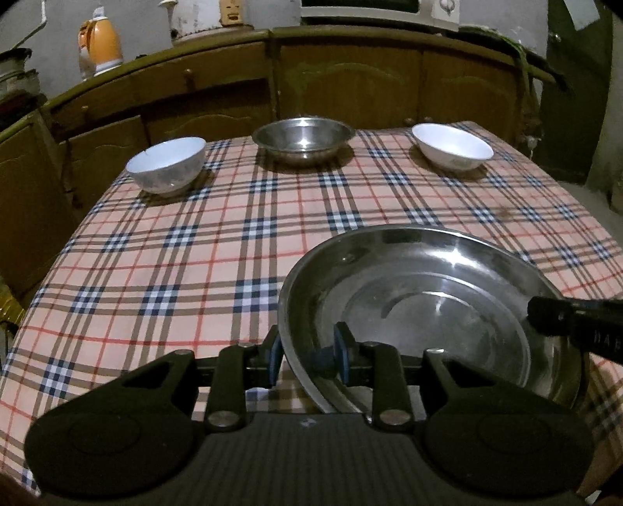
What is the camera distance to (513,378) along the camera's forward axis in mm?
151

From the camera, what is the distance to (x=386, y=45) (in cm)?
55.3

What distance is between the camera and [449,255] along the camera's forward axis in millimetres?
235

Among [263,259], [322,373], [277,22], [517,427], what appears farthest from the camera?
[277,22]

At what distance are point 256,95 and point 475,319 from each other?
2.308 feet

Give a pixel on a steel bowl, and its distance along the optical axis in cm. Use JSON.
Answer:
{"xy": [303, 139], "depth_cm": 48.6}

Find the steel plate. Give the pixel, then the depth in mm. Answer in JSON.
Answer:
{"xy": [428, 307], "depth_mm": 211}

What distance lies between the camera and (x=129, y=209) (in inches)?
15.12

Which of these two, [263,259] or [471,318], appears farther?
[263,259]

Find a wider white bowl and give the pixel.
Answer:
(452,146)

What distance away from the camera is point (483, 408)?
55mm

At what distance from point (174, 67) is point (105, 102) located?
0.802 ft

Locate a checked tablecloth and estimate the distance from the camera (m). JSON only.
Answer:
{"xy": [194, 253], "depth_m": 0.309}

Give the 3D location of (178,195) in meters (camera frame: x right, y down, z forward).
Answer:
(-0.202, -0.109, 0.404)

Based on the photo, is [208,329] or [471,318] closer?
[471,318]

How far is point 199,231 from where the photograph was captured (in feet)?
1.111

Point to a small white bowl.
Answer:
(167, 164)

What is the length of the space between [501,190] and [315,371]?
0.448 m

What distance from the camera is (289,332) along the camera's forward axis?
0.469 ft

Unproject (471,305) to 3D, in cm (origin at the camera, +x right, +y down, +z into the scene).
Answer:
(13.1, 3.2, 20.9)

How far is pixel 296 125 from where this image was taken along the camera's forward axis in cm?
48.7

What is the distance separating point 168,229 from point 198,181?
0.126m
